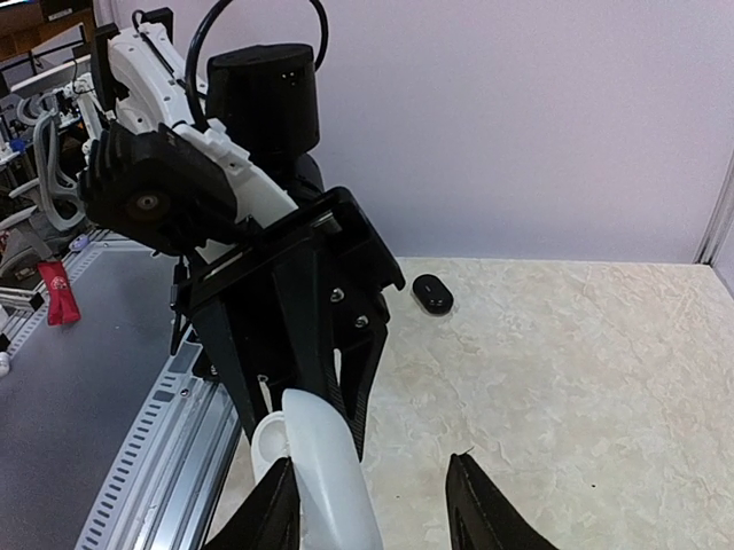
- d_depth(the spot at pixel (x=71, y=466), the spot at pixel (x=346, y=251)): 0.154m.
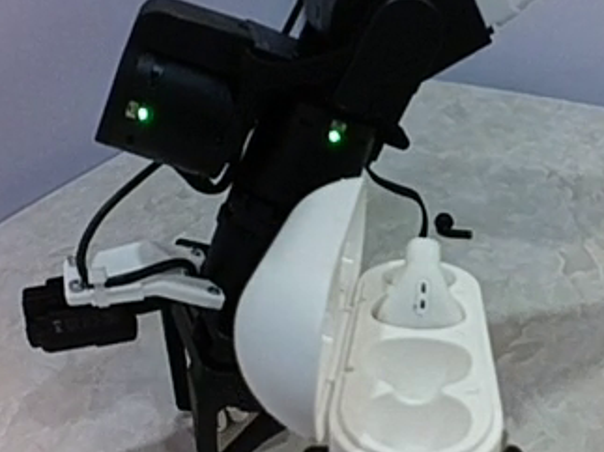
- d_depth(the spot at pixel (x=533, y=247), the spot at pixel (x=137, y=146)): 0.223m.
